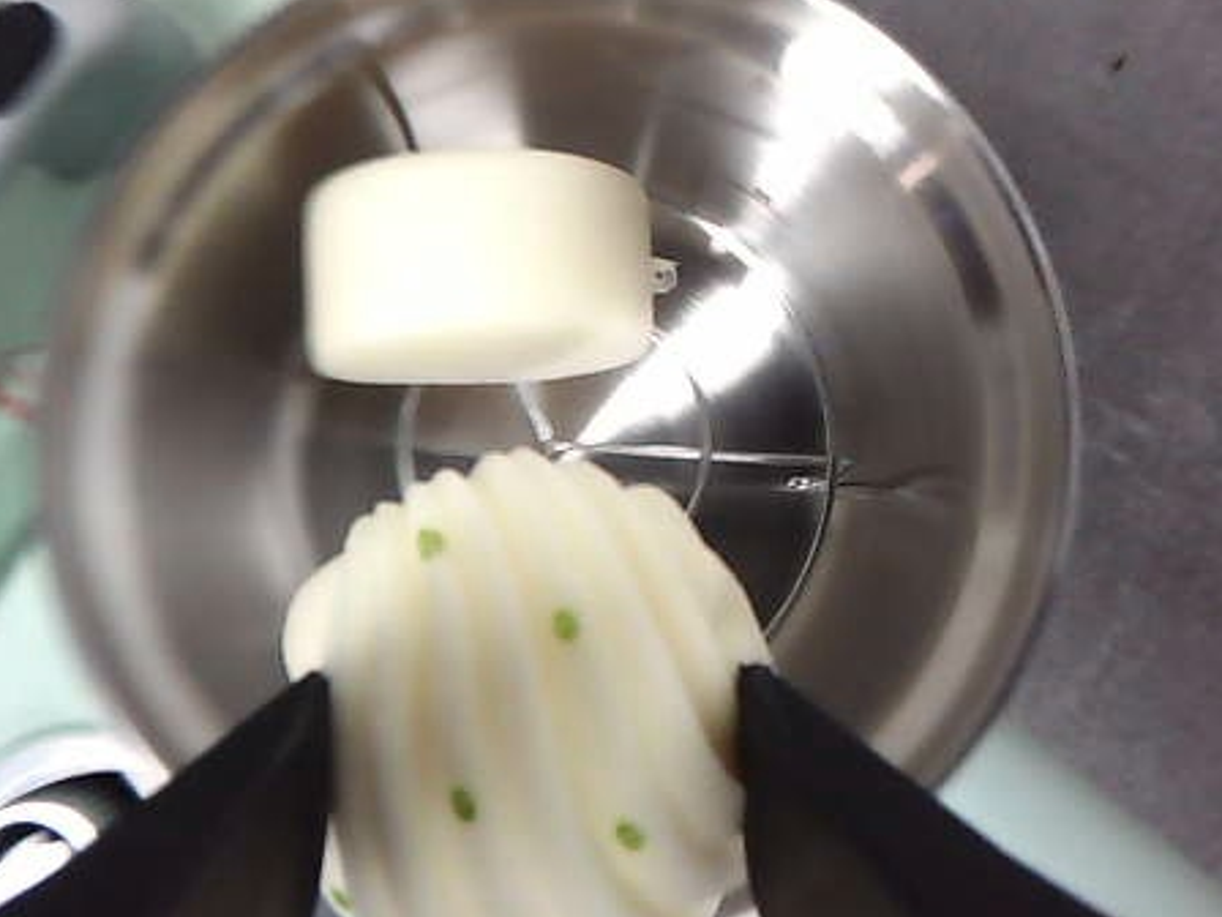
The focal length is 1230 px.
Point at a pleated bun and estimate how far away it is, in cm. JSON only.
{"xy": [530, 721], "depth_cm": 11.1}
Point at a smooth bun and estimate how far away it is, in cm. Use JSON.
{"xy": [473, 266], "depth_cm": 20.1}
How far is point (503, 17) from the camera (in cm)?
20.4
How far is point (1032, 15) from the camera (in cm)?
34.1
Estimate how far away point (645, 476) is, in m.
0.235
